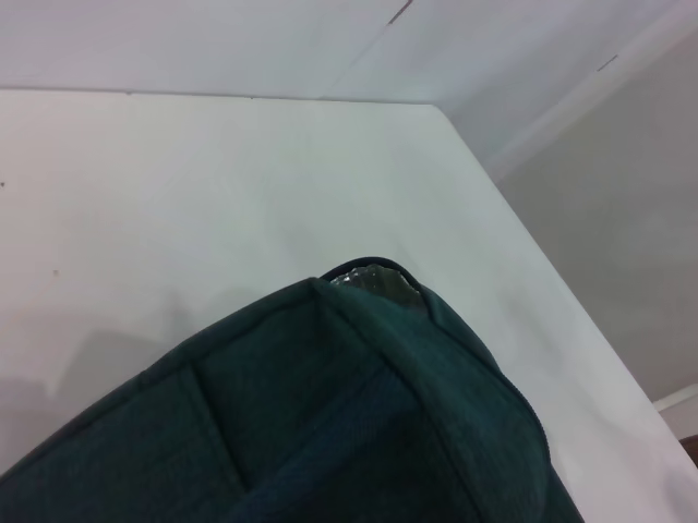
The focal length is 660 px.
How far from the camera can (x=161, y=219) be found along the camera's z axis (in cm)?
44.0

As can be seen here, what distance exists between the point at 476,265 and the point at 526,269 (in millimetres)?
107

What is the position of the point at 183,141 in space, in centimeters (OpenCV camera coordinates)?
(-11.8, -9.2, 49.8)

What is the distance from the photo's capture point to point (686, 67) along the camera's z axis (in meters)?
1.333

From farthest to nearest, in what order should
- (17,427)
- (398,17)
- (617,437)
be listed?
(617,437)
(398,17)
(17,427)

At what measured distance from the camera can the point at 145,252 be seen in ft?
1.365

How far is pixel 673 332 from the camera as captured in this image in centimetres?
154.3

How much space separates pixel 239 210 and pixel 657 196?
1192mm

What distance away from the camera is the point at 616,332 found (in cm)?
159.2

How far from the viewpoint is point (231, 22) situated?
0.468m

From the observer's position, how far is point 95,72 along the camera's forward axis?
441 millimetres

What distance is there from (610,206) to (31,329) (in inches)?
53.68

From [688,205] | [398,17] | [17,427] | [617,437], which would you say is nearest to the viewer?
[17,427]

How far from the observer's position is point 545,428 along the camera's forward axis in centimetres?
62.4

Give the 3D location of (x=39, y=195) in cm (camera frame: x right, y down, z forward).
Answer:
(-17.4, -4.0, 38.6)

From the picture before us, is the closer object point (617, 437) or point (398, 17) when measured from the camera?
point (398, 17)

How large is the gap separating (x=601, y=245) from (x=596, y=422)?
0.896 meters

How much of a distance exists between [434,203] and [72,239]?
0.428 metres

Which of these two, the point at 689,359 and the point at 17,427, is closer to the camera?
the point at 17,427

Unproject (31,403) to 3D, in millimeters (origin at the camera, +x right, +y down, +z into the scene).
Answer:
(-148, 66, 318)

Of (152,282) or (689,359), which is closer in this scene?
(152,282)

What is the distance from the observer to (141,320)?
38.6 cm

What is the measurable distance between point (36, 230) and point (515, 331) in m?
0.480
